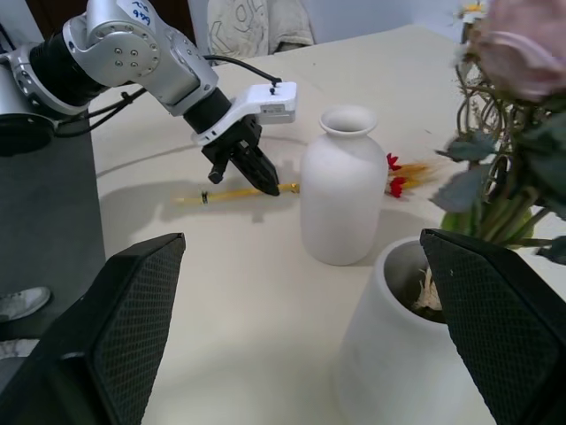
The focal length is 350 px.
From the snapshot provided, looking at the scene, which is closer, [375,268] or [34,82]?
[375,268]

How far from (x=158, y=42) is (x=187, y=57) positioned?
0.035 meters

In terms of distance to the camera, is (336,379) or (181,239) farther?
(336,379)

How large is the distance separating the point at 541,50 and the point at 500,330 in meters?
0.094

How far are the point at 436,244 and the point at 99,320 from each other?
0.083 metres

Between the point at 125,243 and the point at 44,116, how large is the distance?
0.461 feet

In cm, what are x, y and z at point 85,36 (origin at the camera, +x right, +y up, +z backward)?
(-15.1, 13.8, -27.5)

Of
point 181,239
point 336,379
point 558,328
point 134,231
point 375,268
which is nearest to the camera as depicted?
point 558,328

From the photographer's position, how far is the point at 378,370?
18.5 cm

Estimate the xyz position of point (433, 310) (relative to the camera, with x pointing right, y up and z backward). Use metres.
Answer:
(0.085, -0.053, -0.187)

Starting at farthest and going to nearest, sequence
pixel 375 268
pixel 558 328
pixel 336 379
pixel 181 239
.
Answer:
pixel 336 379, pixel 375 268, pixel 181 239, pixel 558 328

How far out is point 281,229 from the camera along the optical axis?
37.3cm

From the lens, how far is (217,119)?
0.341 meters

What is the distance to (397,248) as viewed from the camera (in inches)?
7.31

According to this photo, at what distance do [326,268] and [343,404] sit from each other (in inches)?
4.89

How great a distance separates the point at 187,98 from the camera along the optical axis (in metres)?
0.328

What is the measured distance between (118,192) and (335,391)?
334 mm

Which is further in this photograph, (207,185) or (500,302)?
(207,185)

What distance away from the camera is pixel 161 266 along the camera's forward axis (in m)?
0.083

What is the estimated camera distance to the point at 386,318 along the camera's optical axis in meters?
0.168

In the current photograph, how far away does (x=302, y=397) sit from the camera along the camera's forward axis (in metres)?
0.251

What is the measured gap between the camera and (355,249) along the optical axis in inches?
12.60

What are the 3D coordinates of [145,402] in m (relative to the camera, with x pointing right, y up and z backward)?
(-0.027, -0.040, -0.072)
